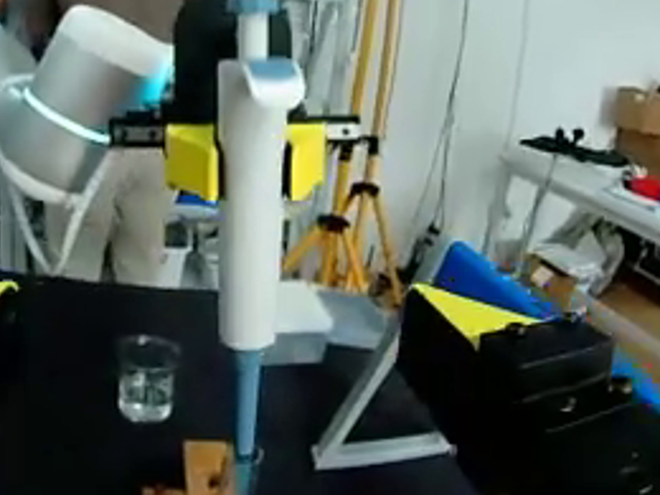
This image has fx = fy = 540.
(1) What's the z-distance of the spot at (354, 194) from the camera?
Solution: roughly 2.233 metres
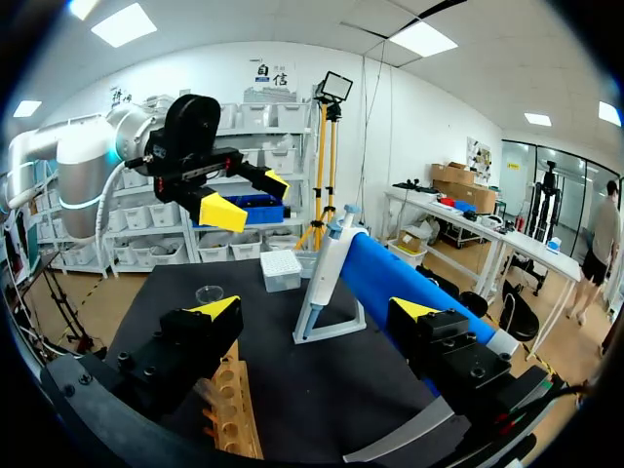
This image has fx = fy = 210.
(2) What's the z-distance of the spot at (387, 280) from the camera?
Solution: roughly 0.190 metres
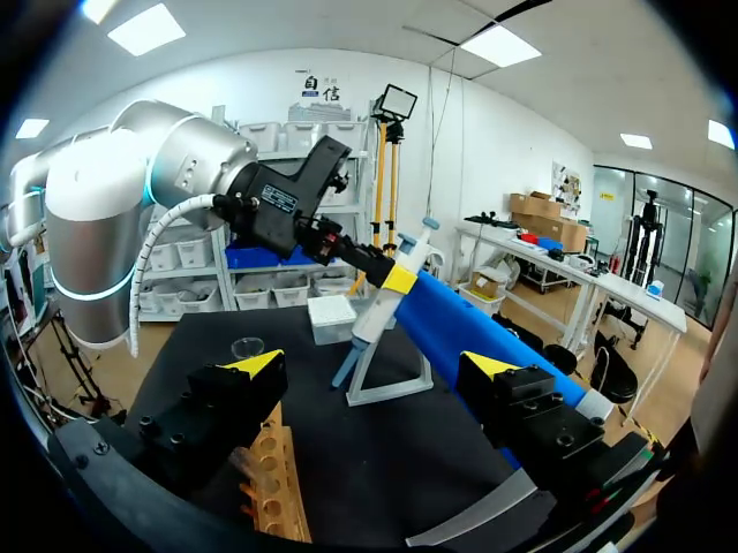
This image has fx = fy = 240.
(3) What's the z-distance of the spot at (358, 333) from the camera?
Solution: roughly 0.253 metres
